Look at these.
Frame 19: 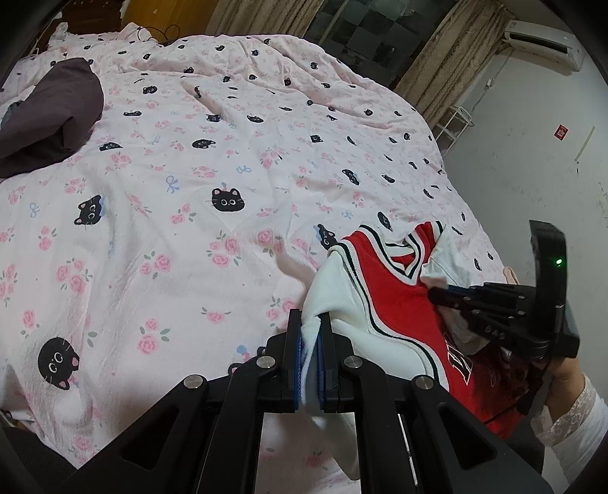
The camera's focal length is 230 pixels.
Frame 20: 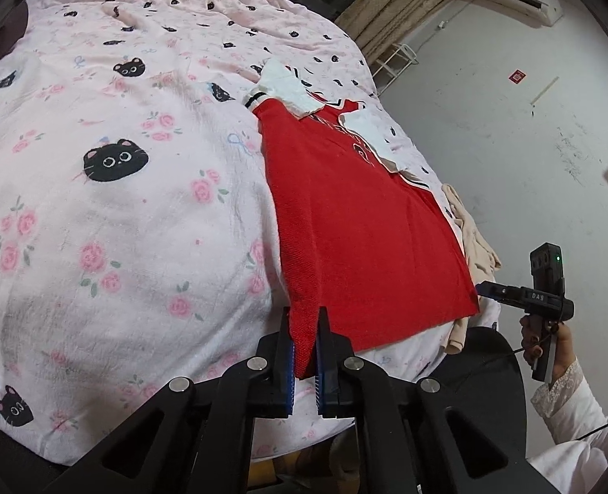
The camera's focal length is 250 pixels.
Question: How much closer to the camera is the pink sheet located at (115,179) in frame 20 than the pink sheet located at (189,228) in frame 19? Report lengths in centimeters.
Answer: 7.5 cm.

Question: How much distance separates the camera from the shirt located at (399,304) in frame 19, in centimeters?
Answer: Approximately 18.2 cm.

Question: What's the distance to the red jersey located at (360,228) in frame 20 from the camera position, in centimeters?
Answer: Approximately 19.9 cm.

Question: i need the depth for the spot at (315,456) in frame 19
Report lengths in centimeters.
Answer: Approximately 9.4 cm.

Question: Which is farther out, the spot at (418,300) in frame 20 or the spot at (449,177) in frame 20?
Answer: The spot at (449,177) in frame 20.

